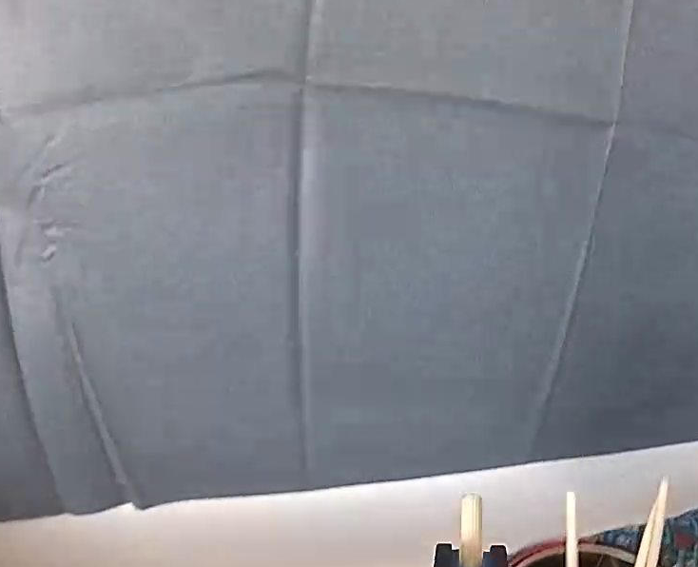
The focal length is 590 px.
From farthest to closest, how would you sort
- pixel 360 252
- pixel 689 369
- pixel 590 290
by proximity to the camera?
pixel 689 369 > pixel 590 290 > pixel 360 252

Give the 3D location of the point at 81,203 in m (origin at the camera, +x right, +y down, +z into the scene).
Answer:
(-0.163, -0.055, 0.330)

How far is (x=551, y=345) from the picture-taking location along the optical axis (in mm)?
432

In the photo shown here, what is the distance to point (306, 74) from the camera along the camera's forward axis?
0.325 metres

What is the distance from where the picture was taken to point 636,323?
1.438 ft

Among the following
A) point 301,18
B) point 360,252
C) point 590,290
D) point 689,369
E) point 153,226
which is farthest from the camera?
point 689,369

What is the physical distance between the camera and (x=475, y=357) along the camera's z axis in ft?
1.394

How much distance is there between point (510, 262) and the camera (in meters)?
0.396

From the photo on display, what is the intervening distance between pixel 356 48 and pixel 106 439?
0.312 m

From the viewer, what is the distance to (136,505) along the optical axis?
426 mm

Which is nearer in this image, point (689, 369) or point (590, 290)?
point (590, 290)

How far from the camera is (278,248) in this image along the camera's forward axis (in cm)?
36.5

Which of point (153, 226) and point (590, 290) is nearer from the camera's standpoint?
point (153, 226)

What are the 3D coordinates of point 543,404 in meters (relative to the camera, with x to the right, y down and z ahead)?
(0.160, 0.098, 0.457)

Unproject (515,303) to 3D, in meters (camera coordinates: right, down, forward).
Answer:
(0.119, 0.012, 0.411)

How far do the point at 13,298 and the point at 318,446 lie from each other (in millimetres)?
251

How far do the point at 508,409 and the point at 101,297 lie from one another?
0.320 metres

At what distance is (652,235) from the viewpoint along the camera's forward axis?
0.406 metres

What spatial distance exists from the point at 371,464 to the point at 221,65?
0.318 metres

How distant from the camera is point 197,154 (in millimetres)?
332

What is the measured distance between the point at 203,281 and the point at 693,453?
1.691 ft

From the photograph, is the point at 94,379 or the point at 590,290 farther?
the point at 590,290

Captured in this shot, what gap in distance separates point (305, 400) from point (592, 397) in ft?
0.807
